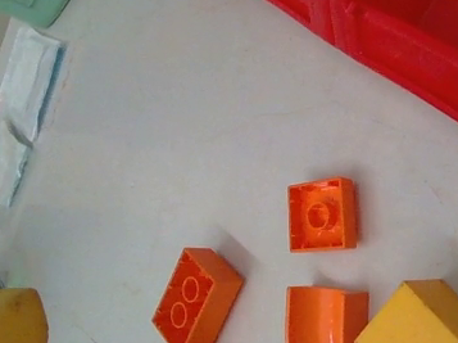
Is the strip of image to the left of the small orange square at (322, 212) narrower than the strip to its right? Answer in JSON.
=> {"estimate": "no"}
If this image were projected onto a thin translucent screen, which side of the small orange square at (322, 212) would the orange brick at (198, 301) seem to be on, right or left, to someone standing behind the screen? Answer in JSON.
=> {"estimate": "right"}
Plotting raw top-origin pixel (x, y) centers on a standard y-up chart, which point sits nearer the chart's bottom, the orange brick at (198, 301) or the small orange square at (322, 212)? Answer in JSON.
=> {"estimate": "the small orange square"}
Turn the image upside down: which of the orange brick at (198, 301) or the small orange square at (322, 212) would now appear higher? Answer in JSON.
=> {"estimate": "the orange brick"}
